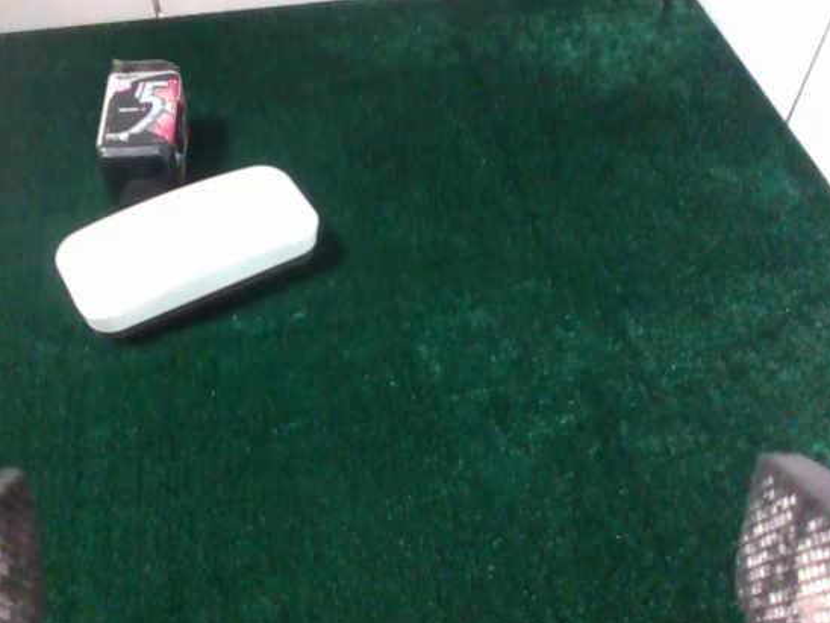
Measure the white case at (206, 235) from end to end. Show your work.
True span ≈ 13.0 cm
Endpoints: (70, 293), (303, 195)
Span in the image = √((303 - 70)² + (293 - 195)²) = 253 px
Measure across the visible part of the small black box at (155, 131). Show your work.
True span ≈ 5.0 cm
Endpoints: (99, 131), (187, 131)
Span in the image = 187 - 99 = 88 px
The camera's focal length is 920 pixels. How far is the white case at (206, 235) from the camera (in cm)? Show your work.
Depth = focal length × true span / span in the image = 920 × 13.0 / 253 = 47.3 cm
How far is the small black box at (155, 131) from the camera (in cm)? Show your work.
Depth = focal length × true span / span in the image = 920 × 5.0 / 88 = 52.3 cm
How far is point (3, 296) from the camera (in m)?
0.484
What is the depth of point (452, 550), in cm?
39.5
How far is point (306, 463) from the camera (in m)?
0.422
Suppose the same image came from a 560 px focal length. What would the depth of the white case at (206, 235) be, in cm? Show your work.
Depth = focal length × true span / span in the image = 560 × 13.0 / 253 = 28.8 cm
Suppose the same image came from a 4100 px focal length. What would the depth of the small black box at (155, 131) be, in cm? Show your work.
Depth = focal length × true span / span in the image = 4100 × 5.0 / 88 = 233.0 cm
